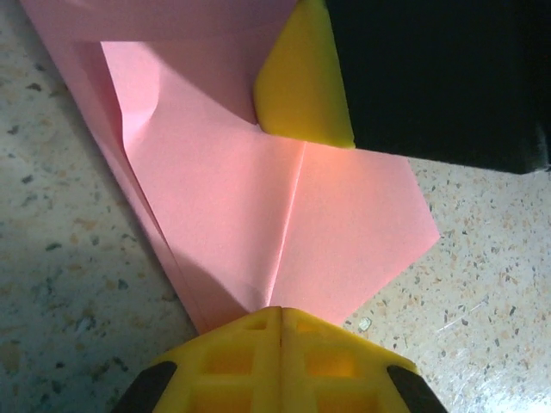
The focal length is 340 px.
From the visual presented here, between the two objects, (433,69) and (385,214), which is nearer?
(433,69)

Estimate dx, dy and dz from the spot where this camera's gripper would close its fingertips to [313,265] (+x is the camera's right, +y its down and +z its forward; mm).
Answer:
(11, -16, 11)

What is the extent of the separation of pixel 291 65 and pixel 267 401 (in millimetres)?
69

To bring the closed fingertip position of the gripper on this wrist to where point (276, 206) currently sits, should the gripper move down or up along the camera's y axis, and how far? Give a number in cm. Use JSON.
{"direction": "up", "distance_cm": 3.4}

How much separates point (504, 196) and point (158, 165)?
0.510ft

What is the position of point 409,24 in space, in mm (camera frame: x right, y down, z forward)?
(25, -33, 61)

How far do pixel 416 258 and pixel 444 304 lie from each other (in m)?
0.02

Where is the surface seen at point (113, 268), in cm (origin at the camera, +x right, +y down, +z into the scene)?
(-3.9, 1.5, 7.9)

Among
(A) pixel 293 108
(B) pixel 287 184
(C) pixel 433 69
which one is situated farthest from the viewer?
(B) pixel 287 184

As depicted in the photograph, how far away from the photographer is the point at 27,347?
7.0cm

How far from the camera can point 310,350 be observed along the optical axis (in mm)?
70

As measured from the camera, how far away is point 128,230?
82 mm

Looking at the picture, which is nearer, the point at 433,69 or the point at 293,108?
the point at 433,69

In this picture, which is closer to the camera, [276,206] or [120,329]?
[120,329]

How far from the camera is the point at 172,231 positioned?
0.283ft

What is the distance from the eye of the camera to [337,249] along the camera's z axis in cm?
10.9

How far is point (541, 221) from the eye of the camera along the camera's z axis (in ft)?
0.56

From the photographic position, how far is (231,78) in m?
0.10

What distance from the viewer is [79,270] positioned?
0.249 feet

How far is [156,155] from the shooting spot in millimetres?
87

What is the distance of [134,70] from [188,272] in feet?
0.18

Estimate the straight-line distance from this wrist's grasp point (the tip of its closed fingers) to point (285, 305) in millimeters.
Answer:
7

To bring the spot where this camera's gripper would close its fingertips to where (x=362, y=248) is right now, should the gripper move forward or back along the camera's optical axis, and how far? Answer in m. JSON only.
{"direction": "forward", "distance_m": 0.021}

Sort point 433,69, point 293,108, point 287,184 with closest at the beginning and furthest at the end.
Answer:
point 433,69
point 293,108
point 287,184

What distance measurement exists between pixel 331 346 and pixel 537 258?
149 millimetres

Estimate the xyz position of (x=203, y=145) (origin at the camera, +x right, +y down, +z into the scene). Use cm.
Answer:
(-2.0, -1.7, 9.3)

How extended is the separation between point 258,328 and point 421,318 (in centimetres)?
7.2
